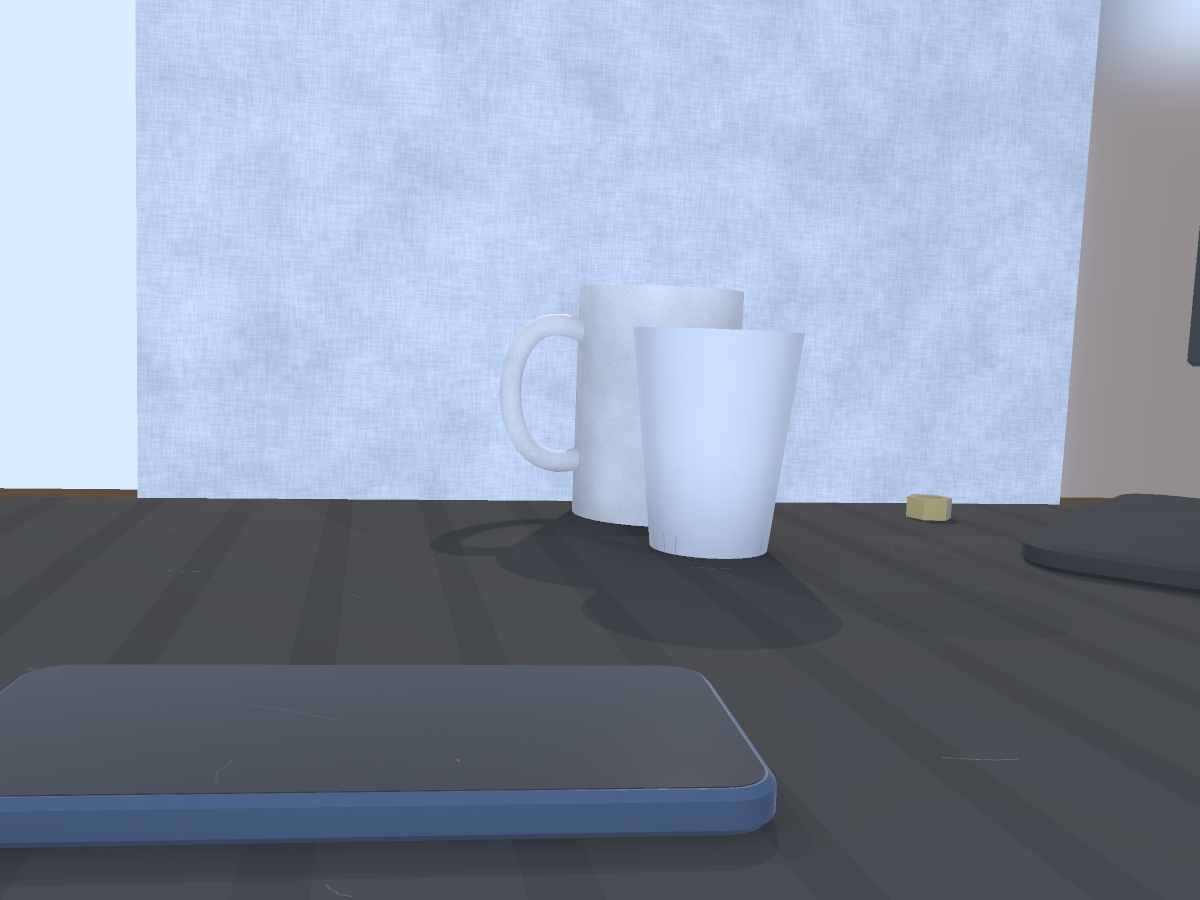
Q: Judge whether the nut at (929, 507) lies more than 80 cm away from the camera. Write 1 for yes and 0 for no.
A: 0
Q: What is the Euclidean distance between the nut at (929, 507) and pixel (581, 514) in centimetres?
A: approx. 17.0 cm
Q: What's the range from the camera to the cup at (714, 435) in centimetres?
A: approx. 40.0 cm
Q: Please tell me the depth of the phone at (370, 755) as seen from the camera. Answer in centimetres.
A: approx. 18.6 cm
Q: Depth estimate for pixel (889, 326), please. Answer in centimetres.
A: approx. 93.4 cm
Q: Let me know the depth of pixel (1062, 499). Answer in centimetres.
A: approx. 544.0 cm
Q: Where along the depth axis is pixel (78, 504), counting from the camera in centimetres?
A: approx. 47.6 cm
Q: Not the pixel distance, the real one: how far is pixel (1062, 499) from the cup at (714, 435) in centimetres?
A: approx. 554.2 cm
